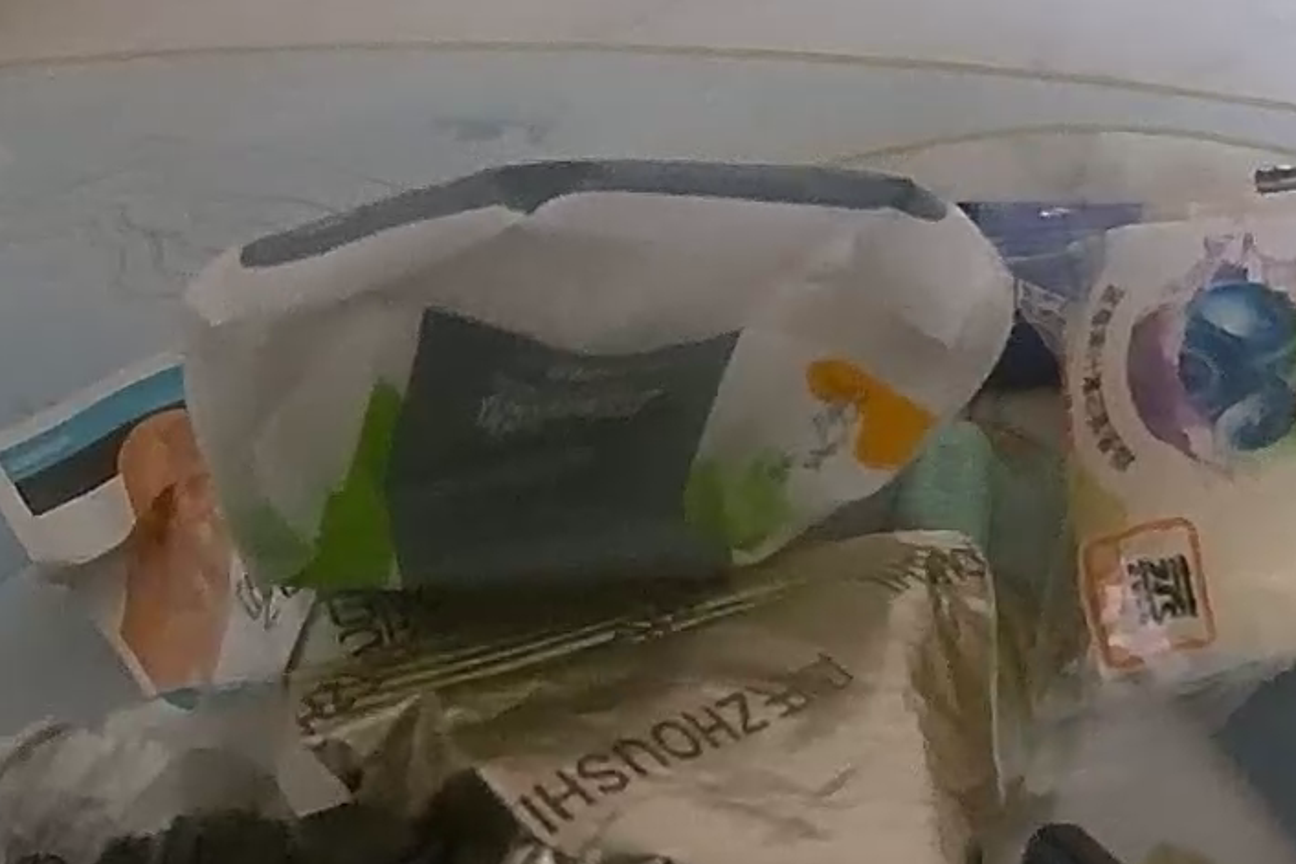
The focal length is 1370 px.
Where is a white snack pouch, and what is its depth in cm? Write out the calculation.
Position in the image: (577, 369)
Edge pixels: (188, 391), (998, 351)
Apparent span = sqrt((998 - 188)^2 + (391 - 351)^2) = 811 px
Physical span: about 9.6 cm
Distance = focal length * physical span / apparent span = 1370 * 9.6 / 811 = 16.2 cm
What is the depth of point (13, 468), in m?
0.215
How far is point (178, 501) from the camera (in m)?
0.219
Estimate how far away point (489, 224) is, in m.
0.152
